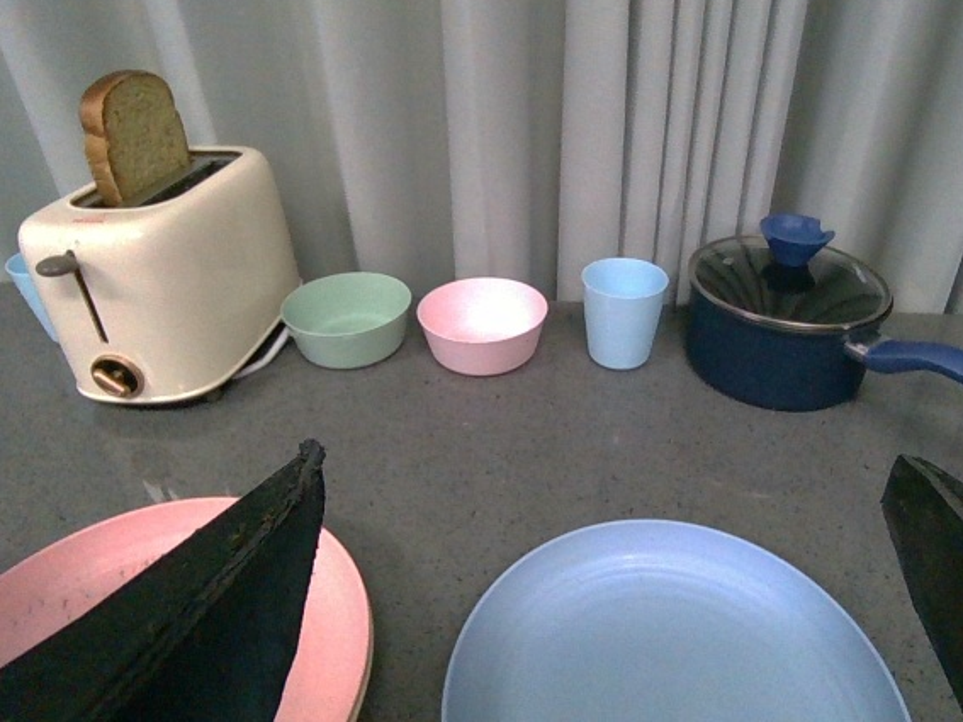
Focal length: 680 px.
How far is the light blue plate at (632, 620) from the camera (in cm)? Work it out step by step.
Physical span ~ 20.5 cm
Opposite edges: (467, 620), (851, 620)
Span in the image = 851 - 467 = 384 px
Depth = focal length * physical span / span in the image = 680 * 20.5 / 384 = 36.3 cm
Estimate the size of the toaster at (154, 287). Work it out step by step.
Physical span ~ 20.7 cm
Opposite edges: (53, 323), (289, 240)
Span in the image = sqrt((289 - 53)**2 + (323 - 240)**2) = 250 px
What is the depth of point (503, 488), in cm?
47.4
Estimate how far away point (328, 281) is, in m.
0.658
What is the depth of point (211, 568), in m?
0.073
